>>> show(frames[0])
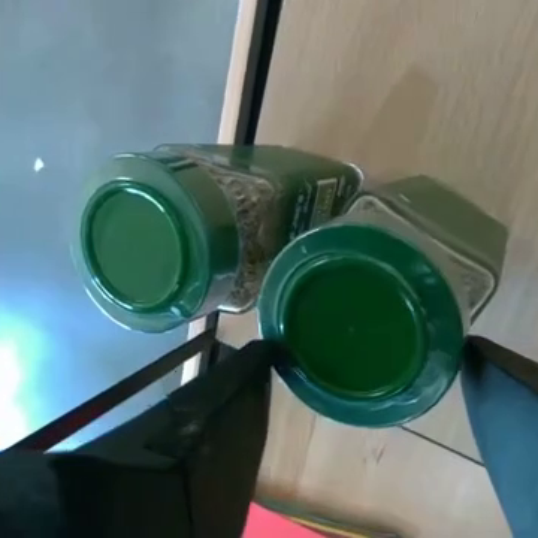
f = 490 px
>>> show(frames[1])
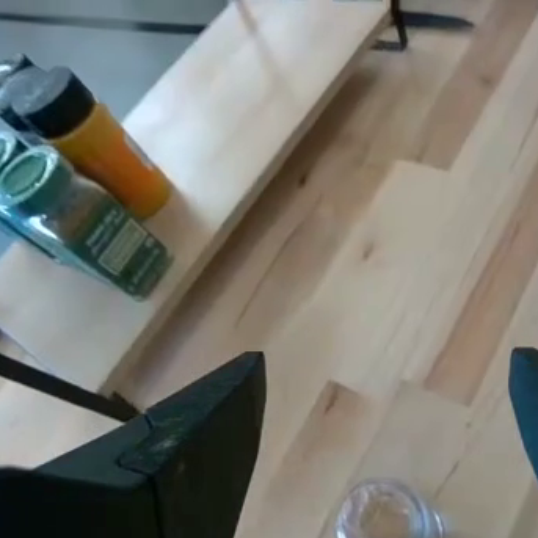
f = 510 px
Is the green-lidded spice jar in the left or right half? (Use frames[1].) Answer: left
